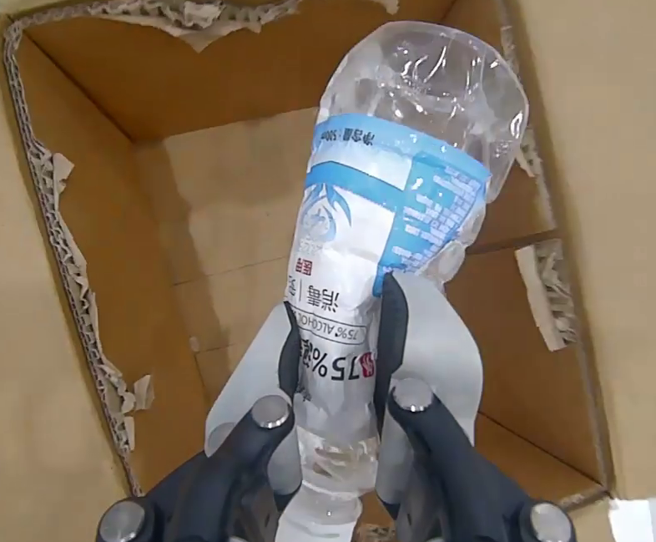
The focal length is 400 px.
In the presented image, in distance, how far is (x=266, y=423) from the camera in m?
0.085

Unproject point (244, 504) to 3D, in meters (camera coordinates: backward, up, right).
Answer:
(-0.073, -0.043, -0.015)

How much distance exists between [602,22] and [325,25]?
14.6cm

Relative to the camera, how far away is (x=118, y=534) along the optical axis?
0.067 metres

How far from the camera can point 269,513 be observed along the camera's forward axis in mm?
83

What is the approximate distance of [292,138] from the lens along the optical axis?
1.105 ft

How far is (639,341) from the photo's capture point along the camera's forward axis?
0.191 meters

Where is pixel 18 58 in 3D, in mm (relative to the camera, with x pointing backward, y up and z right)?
(-175, 89, -131)

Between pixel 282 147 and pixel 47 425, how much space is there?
24.5 cm

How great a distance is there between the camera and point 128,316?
0.720 feet

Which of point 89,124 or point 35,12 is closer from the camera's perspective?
point 35,12

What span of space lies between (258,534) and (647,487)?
0.224 metres

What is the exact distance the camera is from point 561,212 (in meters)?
0.197

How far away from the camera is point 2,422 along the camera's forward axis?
166mm

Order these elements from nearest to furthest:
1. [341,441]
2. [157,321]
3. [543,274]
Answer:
[341,441]
[543,274]
[157,321]

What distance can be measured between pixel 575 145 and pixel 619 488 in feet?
0.592

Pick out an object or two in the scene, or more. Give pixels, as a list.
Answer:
- clear plastic bottle [408, 120]

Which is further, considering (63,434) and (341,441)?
(63,434)
